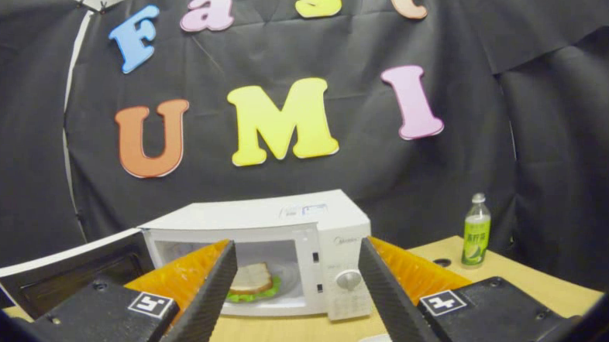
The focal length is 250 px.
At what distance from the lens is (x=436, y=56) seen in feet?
2.484

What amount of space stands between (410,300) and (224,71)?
88.7 cm

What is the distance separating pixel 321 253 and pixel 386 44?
2.725 feet

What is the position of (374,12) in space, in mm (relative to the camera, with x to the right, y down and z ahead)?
(298, -705, 772)

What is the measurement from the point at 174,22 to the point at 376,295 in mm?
1088

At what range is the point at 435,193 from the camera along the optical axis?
77.2cm

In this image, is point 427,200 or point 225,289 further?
point 427,200

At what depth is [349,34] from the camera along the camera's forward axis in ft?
2.569

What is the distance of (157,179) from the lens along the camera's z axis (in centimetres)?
73.4

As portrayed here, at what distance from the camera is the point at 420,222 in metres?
0.776

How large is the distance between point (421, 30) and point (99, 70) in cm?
131.9

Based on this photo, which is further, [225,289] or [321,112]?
[321,112]

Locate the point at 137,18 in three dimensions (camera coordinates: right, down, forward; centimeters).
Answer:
(-71.2, -71.8, 67.4)

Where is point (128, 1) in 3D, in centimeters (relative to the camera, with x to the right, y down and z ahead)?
(-81.6, -86.1, 65.0)

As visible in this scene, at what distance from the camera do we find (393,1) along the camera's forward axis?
30.12 inches

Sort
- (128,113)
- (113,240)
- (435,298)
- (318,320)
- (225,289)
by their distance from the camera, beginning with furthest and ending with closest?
(128,113) → (318,320) → (113,240) → (225,289) → (435,298)

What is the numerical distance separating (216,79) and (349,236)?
0.719m

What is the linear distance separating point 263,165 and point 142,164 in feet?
1.389

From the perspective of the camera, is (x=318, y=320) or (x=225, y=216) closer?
(x=318, y=320)

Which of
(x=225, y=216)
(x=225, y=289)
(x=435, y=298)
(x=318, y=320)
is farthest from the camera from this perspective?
(x=225, y=216)

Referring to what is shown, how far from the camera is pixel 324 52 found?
78.2 centimetres

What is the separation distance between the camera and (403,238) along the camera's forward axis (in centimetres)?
77.8

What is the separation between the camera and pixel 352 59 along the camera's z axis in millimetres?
781
